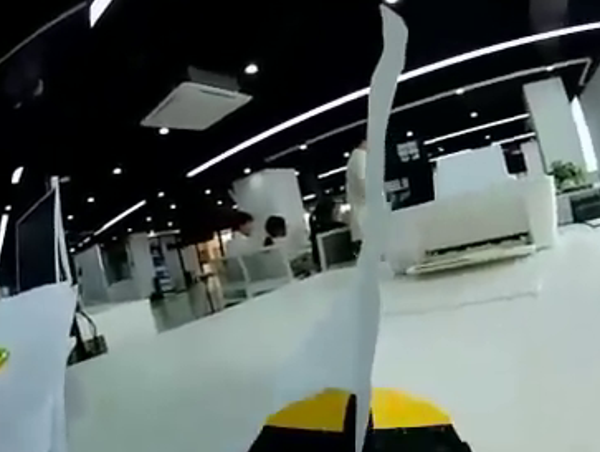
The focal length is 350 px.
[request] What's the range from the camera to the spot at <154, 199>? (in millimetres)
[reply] Roughly 5075 mm from the viewpoint.
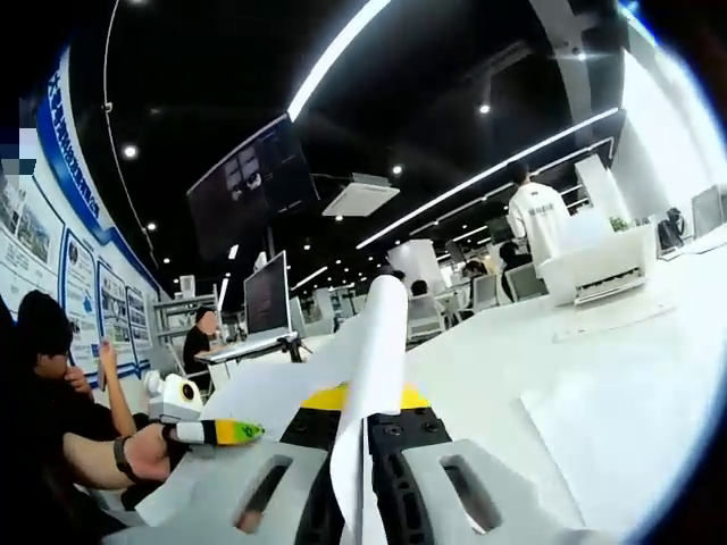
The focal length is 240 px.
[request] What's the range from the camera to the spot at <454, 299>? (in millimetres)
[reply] Roughly 3276 mm from the viewpoint.
